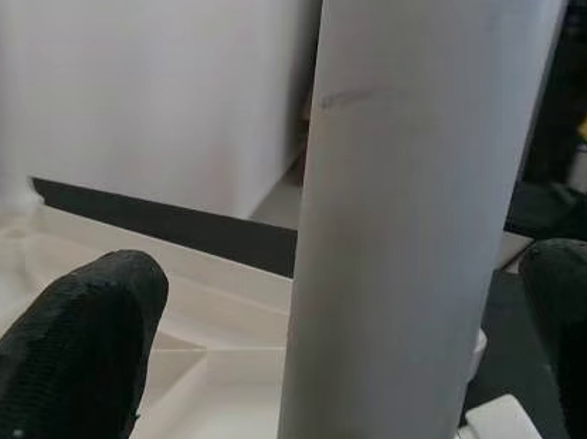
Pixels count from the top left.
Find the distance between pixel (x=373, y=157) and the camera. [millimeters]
75 mm
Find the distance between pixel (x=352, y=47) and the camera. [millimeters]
72 mm
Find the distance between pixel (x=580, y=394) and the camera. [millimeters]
83 mm
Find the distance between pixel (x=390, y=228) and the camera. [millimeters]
77 mm
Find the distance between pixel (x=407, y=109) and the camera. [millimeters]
71 mm
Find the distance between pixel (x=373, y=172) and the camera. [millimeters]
76 mm
